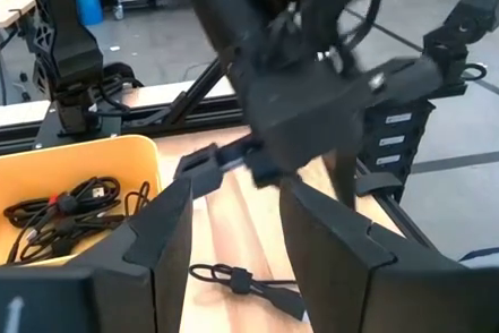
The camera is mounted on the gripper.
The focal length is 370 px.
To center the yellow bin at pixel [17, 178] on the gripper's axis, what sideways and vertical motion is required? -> Left 23.0 centimeters / down 13.9 centimeters.
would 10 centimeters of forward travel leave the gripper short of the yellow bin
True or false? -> True.
